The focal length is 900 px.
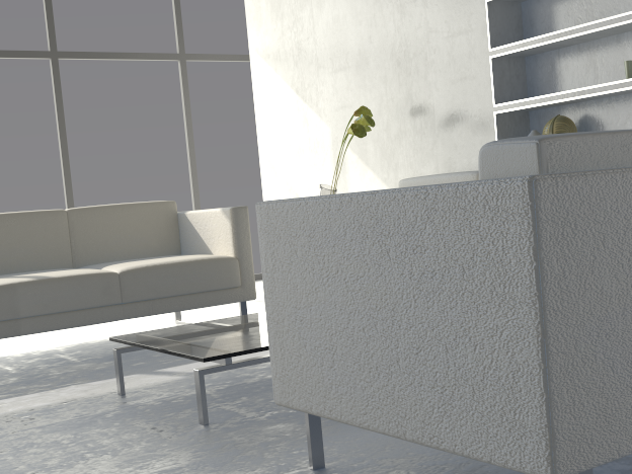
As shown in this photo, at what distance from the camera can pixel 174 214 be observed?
182 inches

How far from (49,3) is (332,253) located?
17.1ft

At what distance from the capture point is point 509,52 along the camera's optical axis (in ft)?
13.1

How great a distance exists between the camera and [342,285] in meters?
1.66

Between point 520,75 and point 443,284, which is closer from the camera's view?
point 443,284

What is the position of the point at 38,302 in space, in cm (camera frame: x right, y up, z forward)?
(-111, -26, 364)

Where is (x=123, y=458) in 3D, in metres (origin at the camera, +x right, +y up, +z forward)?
(-0.47, -0.54, 2.20)

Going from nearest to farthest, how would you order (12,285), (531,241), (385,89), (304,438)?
1. (531,241)
2. (304,438)
3. (12,285)
4. (385,89)

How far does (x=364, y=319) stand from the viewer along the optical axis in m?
1.61

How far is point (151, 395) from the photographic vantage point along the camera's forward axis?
2.94 meters

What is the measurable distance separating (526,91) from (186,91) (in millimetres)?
3274

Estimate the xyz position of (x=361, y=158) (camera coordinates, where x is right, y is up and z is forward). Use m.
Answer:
(0.25, 0.44, 5.00)

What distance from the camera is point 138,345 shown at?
282 centimetres

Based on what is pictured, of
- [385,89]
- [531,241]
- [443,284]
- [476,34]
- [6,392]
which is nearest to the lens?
[531,241]

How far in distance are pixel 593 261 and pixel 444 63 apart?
3.18 metres

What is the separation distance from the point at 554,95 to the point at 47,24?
386 cm

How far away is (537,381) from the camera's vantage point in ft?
4.15

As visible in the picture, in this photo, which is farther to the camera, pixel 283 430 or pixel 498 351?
pixel 283 430

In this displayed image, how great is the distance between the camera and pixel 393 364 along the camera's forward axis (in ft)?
5.08

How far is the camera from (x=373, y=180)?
4.93m

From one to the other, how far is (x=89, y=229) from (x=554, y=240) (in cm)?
343

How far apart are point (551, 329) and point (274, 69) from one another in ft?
15.1

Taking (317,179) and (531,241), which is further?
(317,179)
